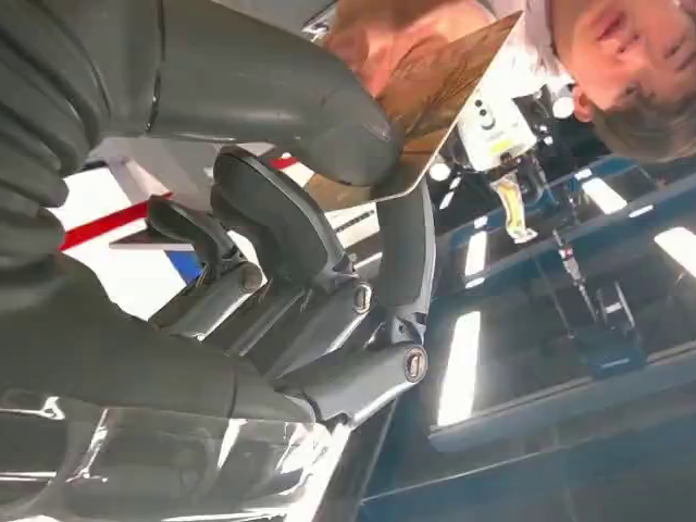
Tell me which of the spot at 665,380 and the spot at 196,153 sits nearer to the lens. The spot at 196,153, I think.
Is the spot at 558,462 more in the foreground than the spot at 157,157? no
